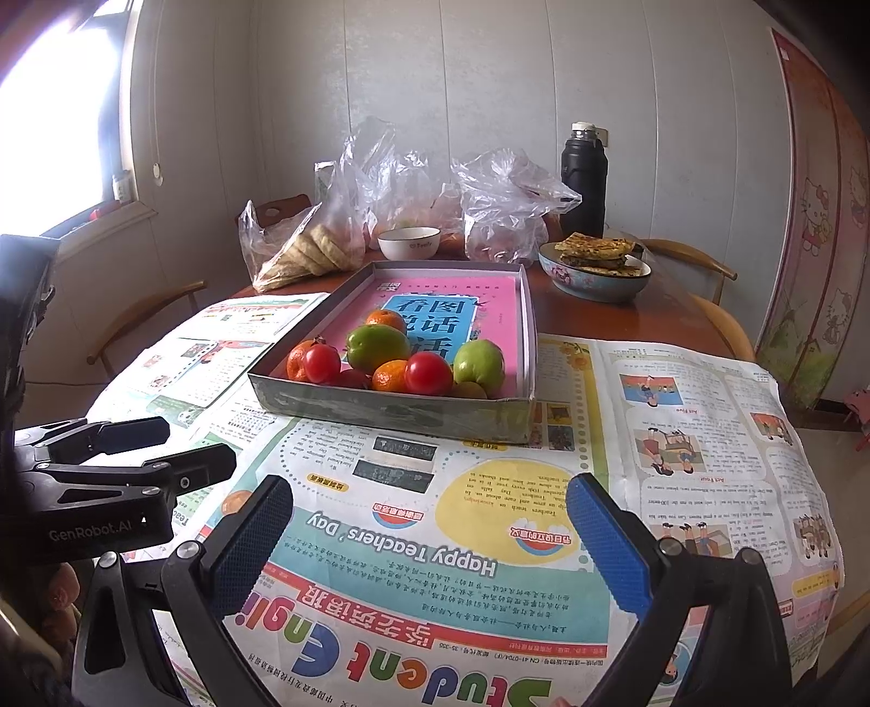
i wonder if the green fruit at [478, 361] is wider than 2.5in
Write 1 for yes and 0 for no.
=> 0
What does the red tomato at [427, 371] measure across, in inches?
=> Looks like 1.2in.
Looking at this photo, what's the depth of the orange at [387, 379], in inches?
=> I'd estimate 9.1in.
